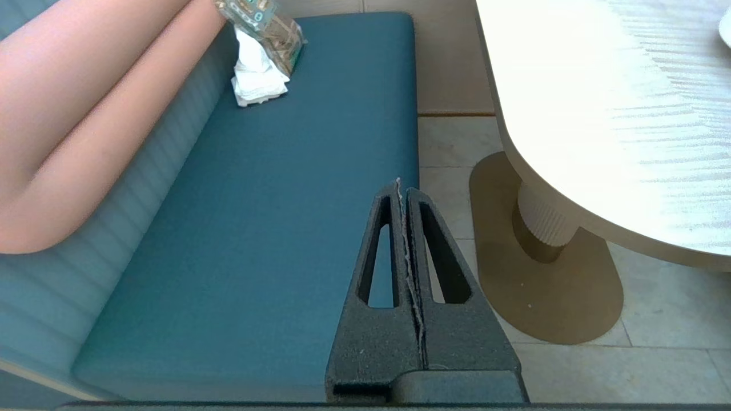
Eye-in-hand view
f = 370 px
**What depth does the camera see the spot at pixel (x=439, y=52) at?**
1453 millimetres, roughly.

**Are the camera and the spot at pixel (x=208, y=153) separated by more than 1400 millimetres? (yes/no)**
no

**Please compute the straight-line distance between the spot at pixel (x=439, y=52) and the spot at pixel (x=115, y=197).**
approx 1224 millimetres

